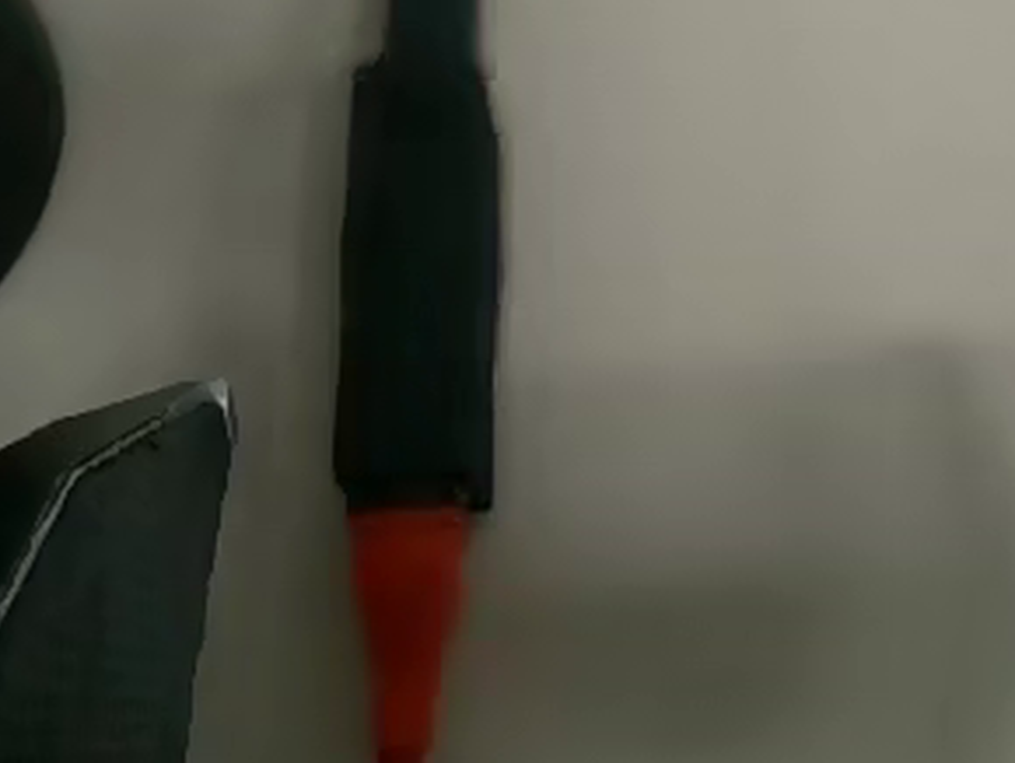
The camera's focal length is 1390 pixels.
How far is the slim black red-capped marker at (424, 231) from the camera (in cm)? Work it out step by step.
Real size: about 1.4 cm
Endpoints: (346, 229), (500, 234)
Size in pixels = sqrt((500 - 346)^2 + (234 - 229)^2) = 154 px
Distance = focal length * real size / size in pixels = 1390 * 1.4 / 154 = 12.6 cm
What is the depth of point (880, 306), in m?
0.129
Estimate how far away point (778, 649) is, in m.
0.115
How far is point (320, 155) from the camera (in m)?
0.139
